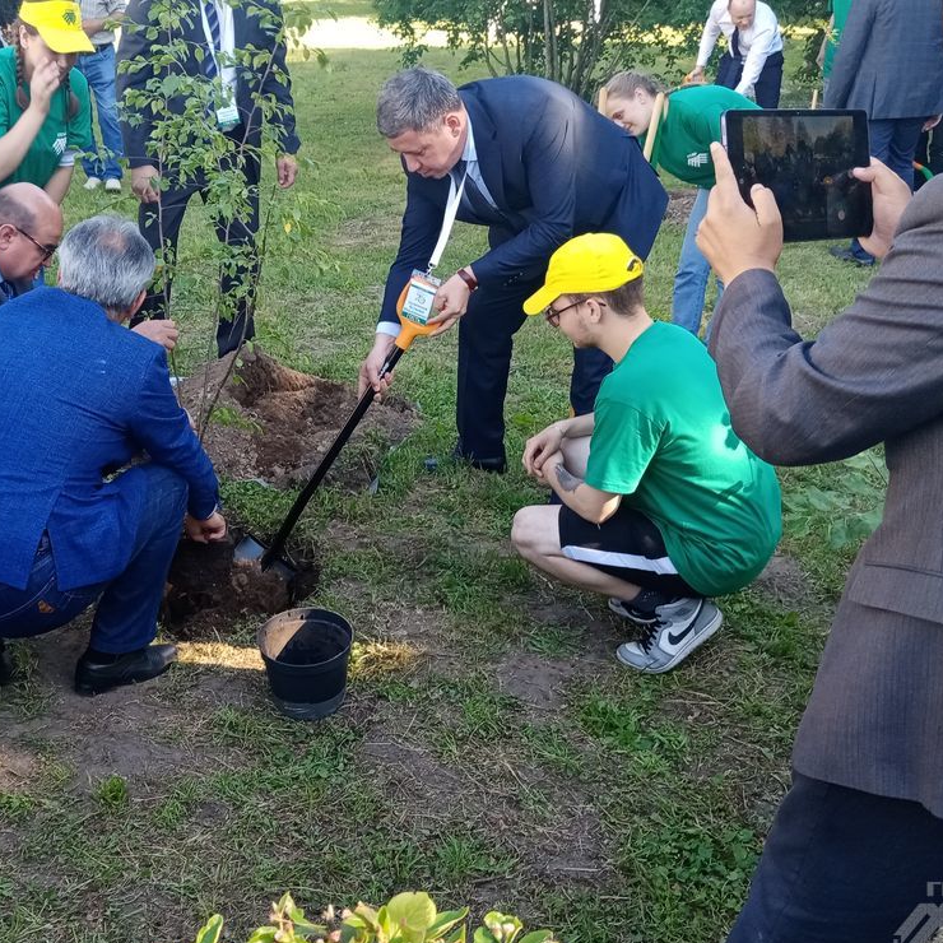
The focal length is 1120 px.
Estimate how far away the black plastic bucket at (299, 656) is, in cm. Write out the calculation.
Edges: (305, 607), (305, 720)
Real size: about 34.6 cm
Size in the image = 720 - 607 = 113 px
Distance = focal length * real size / size in the image = 1120 * 34.6 / 113 = 342.9 cm
